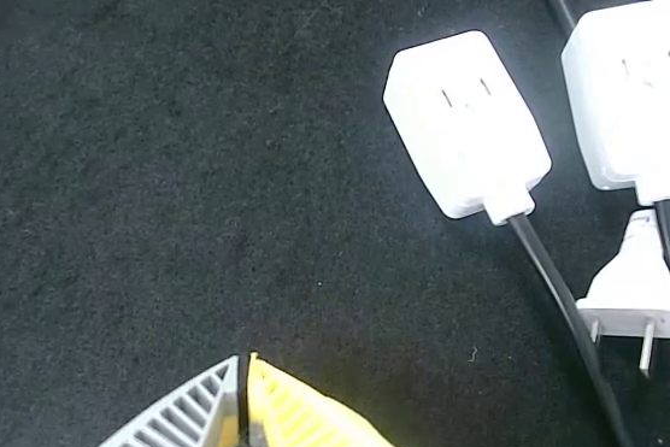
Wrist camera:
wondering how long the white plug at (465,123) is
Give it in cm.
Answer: 5.4
